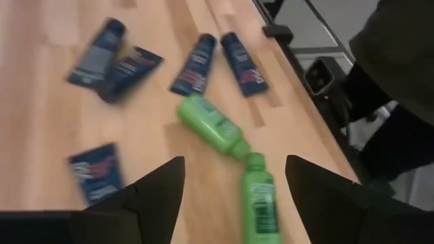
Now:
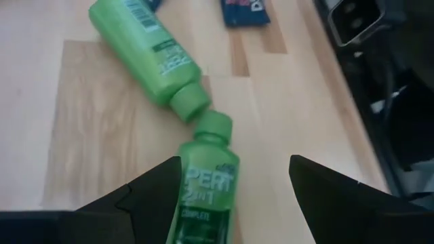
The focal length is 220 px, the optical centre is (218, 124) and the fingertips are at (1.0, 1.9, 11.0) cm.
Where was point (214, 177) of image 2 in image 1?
[264, 187]
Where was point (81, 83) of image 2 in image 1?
[179, 148]
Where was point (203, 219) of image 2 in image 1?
[263, 207]
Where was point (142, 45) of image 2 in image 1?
[210, 123]
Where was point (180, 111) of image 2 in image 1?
[237, 156]
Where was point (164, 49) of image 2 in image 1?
[222, 124]
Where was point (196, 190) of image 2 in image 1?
[258, 194]
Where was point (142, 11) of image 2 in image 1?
[206, 104]
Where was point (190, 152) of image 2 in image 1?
[248, 176]
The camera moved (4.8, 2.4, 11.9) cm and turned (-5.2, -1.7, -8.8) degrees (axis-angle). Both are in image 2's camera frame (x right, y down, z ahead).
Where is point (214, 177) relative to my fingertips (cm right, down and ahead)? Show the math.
Match in image 1: (264, 187)
Lens distortion: small
With the camera's turn undone = (264, 187) rotated by (5.2, 1.7, 8.8) degrees = (261, 173)
Parallax in x = 261 − 214 = 47 px
Pixels from centre = 261 − 218 = 43 px
Depth = (focal length × move right − pixels from centre × move ahead) / parallax = (220 × 4.8 − 43 × 11.9) / 47 = (1056 − 511.7) / 47 = 544.3 / 47 = 11.6 cm
Right of the camera = (x − centre x) × depth / focal length = (214 − 218) × 11.6 / 220 = -0.2 cm
Down from the camera = (y − centre y) × depth / focal length = (177 − 124) × 11.6 / 220 = 2.8 cm
Offset = (right, down, depth) − fingertips = (-0.2, 2.8, 11.6) − (1.0, 1.9, 11.0) = (-1.2, 0.9, 0.6) cm
Would closing now pinch that exact spot? maybe
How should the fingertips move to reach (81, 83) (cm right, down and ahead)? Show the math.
Match in image 1: (179, 148)
Lens distortion: small
With the camera's turn undone = (179, 148) rotated by (5.2, 1.7, 8.8) degrees = (184, 122)
Parallax in x = 184 − 81 = 103 px
Pixels from centre = 184 − 218 = -34 px
Depth = (focal length × move right − pixels from centre × move ahead) / parallax = (220 × 4.8 − (-34) × 11.9) / 103 = (1056 − (-404.6)) / 103 = 1460.6 / 103 = 14.2 cm
Right of the camera = (x − centre x) × depth / focal length = (81 − 218) × 14.2 / 220 = -8.8 cm
Down from the camera = (y − centre y) × depth / focal length = (83 − 124) × 14.2 / 220 = -2.6 cm
Offset = (right, down, depth) − fingertips = (-8.8, -2.6, 14.2) − (1.0, 1.9, 11.0) = (-9.8, -4.5, 3.2) cm
Would closing now pinch that exact spot? no
